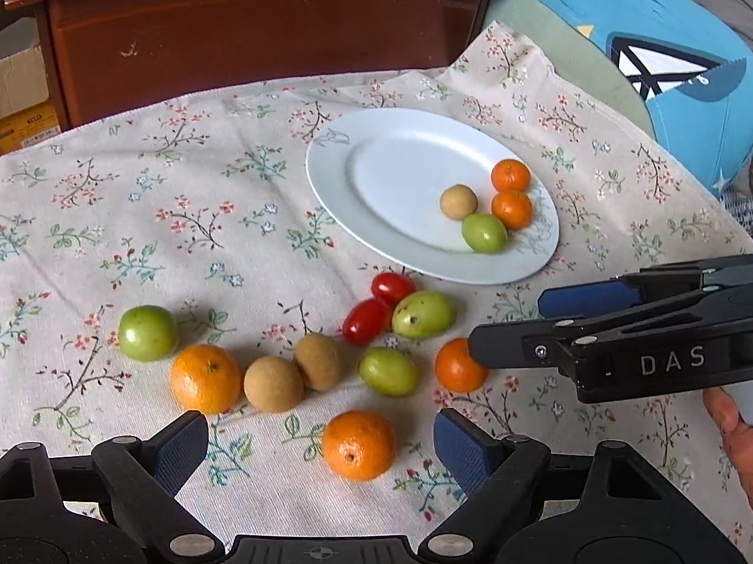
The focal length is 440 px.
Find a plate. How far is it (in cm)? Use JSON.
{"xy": [379, 168], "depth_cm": 33.3}
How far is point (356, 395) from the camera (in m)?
0.223
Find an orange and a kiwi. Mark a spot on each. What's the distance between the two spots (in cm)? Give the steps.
Orange: pixel (356, 439), depth: about 18.6 cm
Kiwi: pixel (274, 386), depth: about 19.8 cm
Gap in the image plane: about 4.2 cm
Depth gap = 19.8 - 18.6 = 1.2 cm
Total distance = sqrt(gap in the image plane^2 + depth gap^2) = sqrt(4.2^2 + 1.2^2) = 4.4 cm
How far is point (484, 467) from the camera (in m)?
0.102
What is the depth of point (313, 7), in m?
0.331
